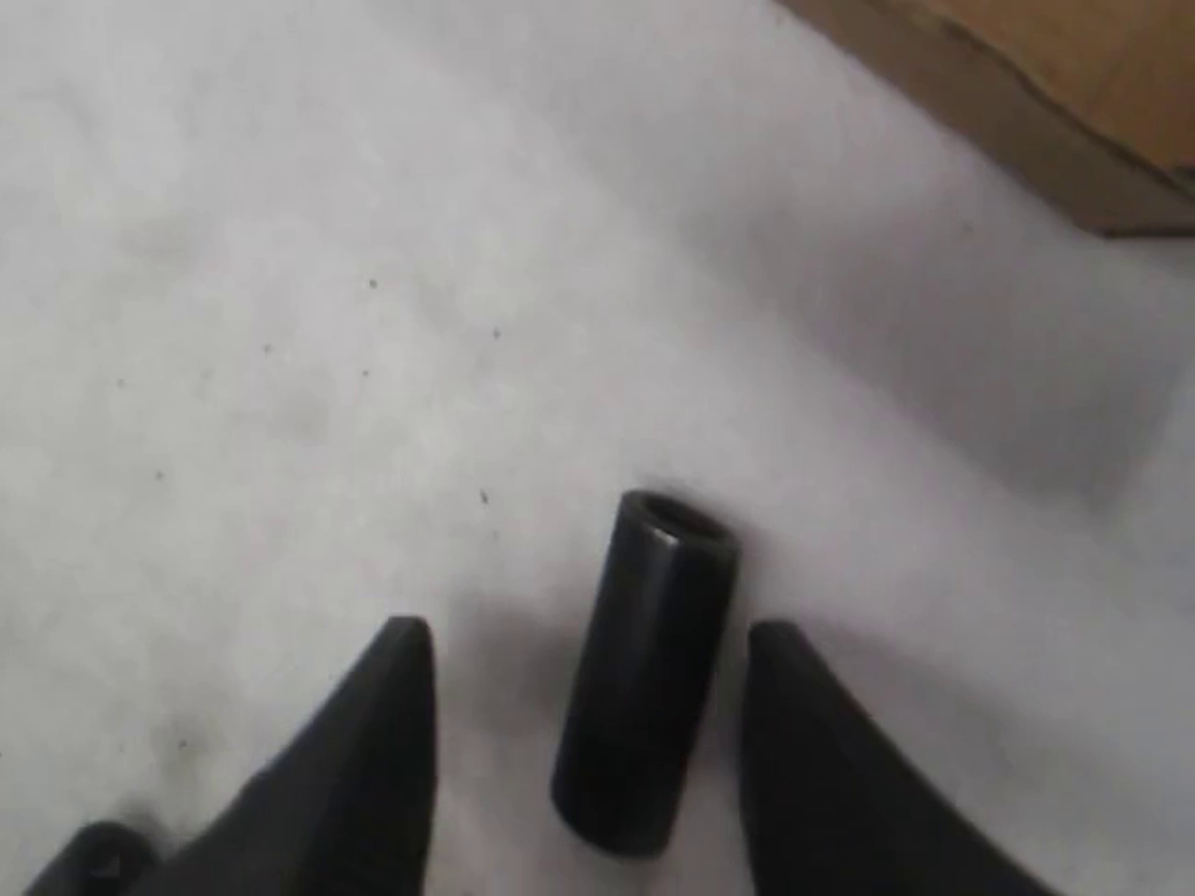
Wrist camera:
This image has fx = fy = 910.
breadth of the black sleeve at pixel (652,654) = 0.6 in
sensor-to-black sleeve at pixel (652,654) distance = 4.4 in
